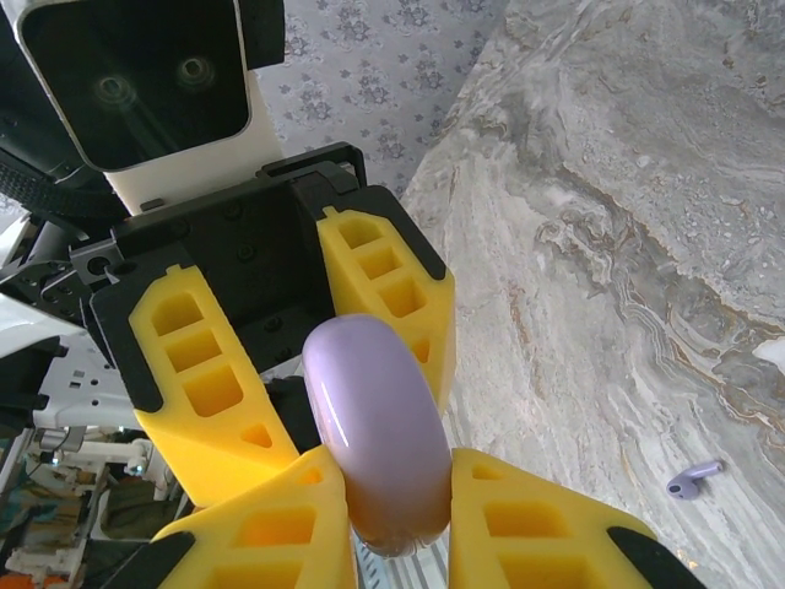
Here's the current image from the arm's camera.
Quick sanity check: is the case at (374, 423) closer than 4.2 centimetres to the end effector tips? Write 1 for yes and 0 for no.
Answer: 1
